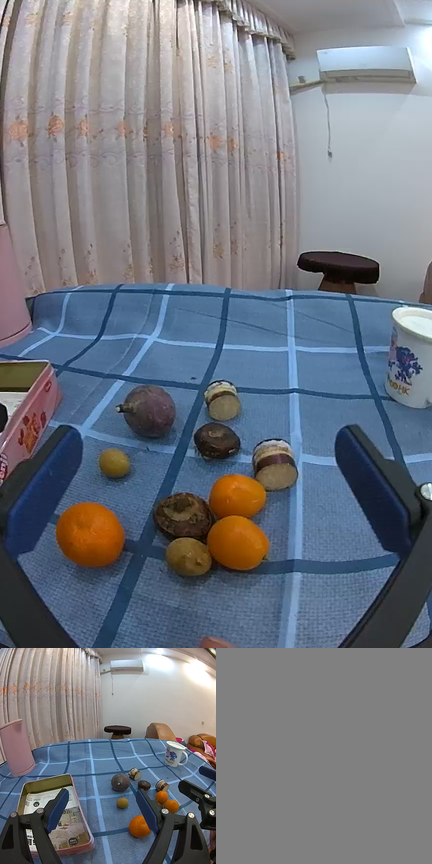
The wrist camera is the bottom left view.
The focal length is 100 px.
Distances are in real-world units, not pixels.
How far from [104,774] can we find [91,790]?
3.44 inches

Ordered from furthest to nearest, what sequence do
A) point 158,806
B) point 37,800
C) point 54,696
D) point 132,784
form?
1. point 54,696
2. point 132,784
3. point 37,800
4. point 158,806

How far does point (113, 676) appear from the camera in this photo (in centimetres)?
207.3

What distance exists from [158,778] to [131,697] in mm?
2484

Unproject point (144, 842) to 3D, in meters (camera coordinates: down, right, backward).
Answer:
(0.162, 0.074, -0.133)

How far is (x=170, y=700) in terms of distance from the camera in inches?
74.36

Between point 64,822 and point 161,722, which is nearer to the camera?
point 64,822

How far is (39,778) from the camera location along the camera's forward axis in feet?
0.98

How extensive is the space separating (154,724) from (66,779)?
5.128ft

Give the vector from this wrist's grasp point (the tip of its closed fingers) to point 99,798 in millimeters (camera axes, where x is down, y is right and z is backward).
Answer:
(66, -13, -116)

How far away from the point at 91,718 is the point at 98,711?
0.33 m

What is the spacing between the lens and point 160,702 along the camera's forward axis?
2.02 meters

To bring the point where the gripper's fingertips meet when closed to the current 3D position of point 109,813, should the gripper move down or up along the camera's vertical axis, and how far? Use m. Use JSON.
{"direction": "down", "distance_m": 0.085}

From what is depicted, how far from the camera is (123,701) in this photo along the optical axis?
2327 mm

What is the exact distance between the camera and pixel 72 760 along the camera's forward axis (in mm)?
424

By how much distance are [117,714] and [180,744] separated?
235.1cm

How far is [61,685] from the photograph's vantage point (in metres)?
1.06

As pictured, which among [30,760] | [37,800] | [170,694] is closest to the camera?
[37,800]

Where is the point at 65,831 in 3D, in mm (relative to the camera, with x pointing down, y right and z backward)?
(152, -83, -150)

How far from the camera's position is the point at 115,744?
501mm

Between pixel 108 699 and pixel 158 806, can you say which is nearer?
pixel 158 806

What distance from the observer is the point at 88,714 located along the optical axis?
2.05 metres

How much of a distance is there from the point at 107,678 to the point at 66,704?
162.4 centimetres

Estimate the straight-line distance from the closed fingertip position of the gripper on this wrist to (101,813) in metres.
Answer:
0.11

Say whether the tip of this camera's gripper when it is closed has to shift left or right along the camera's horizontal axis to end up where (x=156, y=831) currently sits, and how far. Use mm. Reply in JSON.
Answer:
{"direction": "right", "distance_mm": 47}

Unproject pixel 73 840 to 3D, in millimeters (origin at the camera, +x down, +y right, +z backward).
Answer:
(158, -63, -135)

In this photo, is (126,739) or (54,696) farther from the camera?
(54,696)
